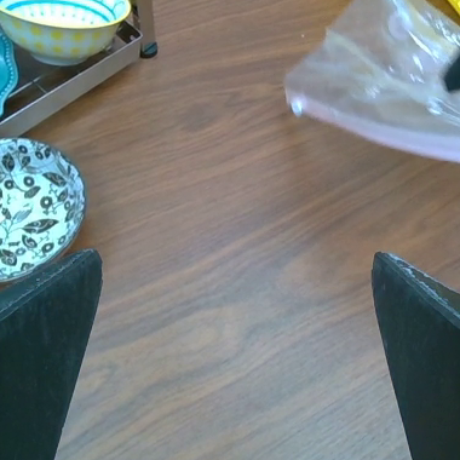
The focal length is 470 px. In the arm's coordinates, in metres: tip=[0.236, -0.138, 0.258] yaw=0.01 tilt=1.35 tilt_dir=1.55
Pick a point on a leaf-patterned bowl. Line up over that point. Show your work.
Leaf-patterned bowl: at (0, 210)
Spot straight below the gripper: (209, 371)
Offset right in the picture: about -0.177 m
Offset up in the picture: about 0.120 m
Picture right, in the arm's axes = (cos(yaw), sin(yaw)) = (cos(0.01), sin(0.01)) = (1.000, 0.010)
Picture up, in the arm's axes = (-sin(yaw), cos(yaw)) = (-0.010, 1.000)
Move = offset right * picture right + offset up * picture up = -0.177 * (1.000, 0.010) + 0.120 * (-0.010, 1.000) = (-0.178, 0.118) m
Goal = tip + move = (0.236, -0.138) + (-0.178, 0.118) = (0.058, -0.020) m
Distance to move = sqrt((-0.178)^2 + 0.118^2) = 0.214 m
Lined up to begin with (within 0.02 m)? 0.214 >= 0.02, so no
